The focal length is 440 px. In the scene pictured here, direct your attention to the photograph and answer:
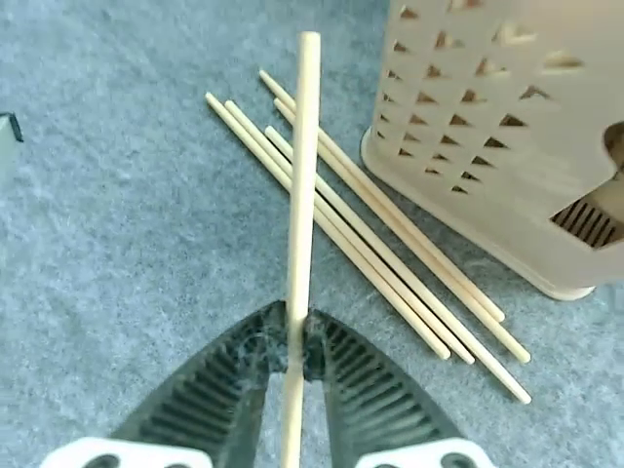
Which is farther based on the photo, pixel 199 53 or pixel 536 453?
pixel 199 53

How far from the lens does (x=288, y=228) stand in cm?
23.6

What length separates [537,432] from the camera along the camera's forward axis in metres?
0.209

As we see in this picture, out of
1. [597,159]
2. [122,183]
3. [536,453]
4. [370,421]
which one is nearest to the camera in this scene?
[370,421]

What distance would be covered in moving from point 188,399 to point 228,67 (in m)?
0.224

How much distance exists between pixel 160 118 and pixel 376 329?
171 mm

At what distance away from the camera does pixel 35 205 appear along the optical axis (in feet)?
0.790

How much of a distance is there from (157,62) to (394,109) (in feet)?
0.525

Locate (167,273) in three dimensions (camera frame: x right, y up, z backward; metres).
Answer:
(-0.082, -0.020, -0.231)

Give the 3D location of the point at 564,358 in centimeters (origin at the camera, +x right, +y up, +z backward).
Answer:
(12.0, -6.1, -21.9)

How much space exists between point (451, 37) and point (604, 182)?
6.8 cm

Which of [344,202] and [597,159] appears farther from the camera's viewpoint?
[344,202]

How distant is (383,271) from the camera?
0.748ft

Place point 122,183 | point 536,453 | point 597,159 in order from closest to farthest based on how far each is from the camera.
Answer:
point 597,159
point 536,453
point 122,183

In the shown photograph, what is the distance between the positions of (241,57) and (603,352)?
257 mm

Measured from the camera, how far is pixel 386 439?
0.082m

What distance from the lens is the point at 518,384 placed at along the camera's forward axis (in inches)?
8.48

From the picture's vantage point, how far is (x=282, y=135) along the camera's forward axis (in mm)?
254

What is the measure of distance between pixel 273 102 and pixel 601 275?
0.191 metres

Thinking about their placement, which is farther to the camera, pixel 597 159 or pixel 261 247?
pixel 261 247

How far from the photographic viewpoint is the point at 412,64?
0.157 m

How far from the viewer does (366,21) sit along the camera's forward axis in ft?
0.906

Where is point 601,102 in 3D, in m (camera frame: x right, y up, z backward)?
(0.075, 0.035, -0.118)
